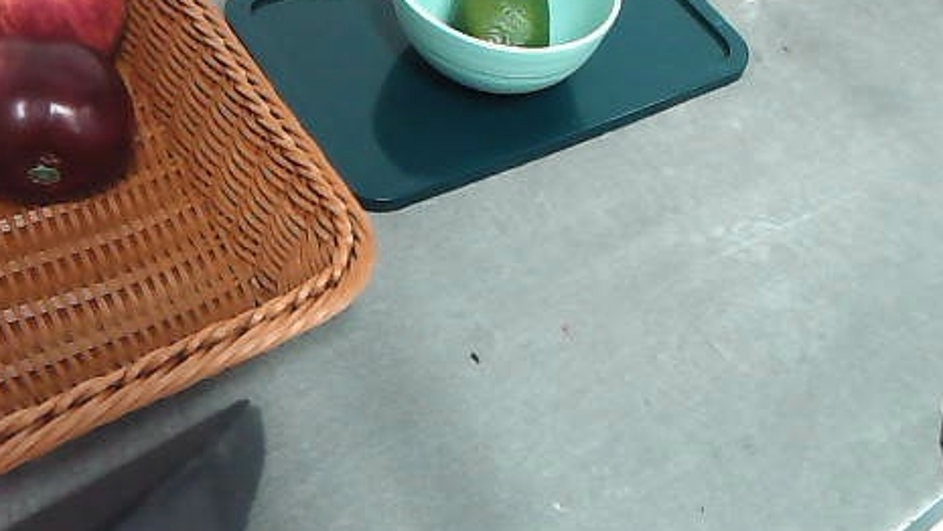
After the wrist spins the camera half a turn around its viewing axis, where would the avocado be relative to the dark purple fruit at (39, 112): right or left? left
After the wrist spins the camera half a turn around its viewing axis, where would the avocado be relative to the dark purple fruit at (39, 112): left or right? left
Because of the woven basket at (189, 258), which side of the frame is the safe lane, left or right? right
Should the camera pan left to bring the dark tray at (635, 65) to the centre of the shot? no
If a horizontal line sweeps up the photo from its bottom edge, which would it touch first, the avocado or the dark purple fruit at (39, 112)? the dark purple fruit
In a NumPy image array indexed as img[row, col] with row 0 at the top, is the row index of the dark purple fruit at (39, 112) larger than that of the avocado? yes
